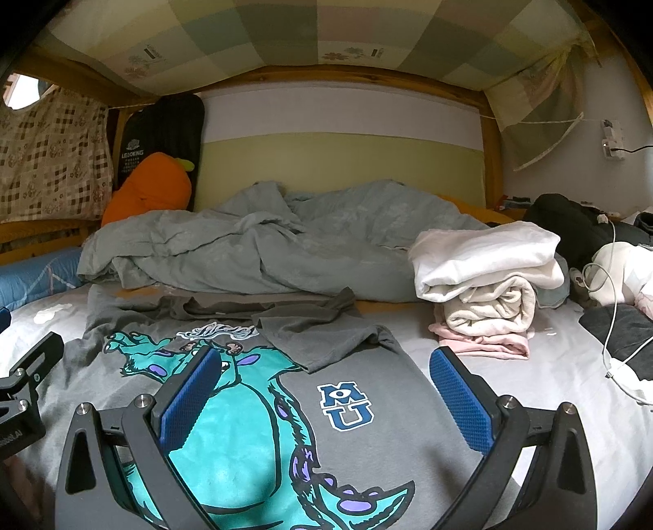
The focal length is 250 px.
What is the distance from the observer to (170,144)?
2.977ft

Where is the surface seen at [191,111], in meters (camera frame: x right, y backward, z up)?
(-0.642, -0.876, 0.780)

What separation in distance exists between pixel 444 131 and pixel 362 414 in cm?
131.8

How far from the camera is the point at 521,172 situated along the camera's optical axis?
0.84 meters

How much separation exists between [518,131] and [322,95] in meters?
0.93

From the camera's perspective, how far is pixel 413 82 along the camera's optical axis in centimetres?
91.4

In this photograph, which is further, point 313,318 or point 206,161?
point 206,161

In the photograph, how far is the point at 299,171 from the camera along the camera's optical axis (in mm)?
1041

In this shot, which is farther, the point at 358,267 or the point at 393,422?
the point at 358,267

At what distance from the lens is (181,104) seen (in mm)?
852

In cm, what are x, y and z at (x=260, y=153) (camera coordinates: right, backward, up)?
(-29.6, -101.7, 55.3)

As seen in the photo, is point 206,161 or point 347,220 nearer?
point 347,220

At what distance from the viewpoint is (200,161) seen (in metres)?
1.00

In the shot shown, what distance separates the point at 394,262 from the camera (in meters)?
0.52

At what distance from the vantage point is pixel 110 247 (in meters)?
0.55

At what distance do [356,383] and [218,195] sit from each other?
1.07 m

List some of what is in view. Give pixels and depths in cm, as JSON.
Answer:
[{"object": "MU badge", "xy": [347, 406], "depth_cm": 20.4}]

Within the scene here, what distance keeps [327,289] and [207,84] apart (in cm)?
113.3
